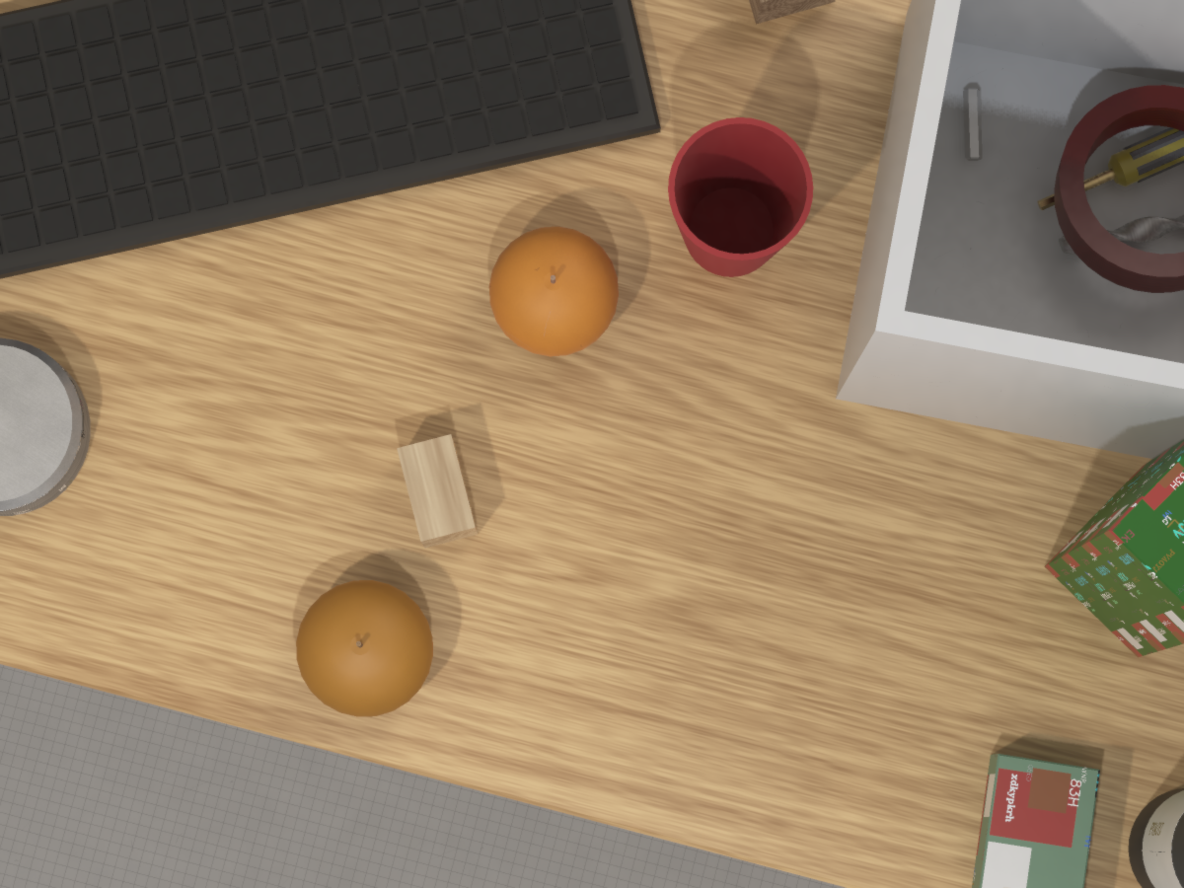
The camera's distance to the cup @ 739,194 comes out to 1.57 m.
From where the picture was taken, the block @ 437,490 is about 1.52 m away.
Looking through the camera, the spot at pixel 335,757 is about 2.47 m away.
The distance between the lens and the spot at pixel 137,249 is 1.57 m.
From the viewpoint of this photo, the spot at pixel 325,74 is 1.57 m away.
The image puts the spot at pixel 1170,557 at a depth of 1.36 m.
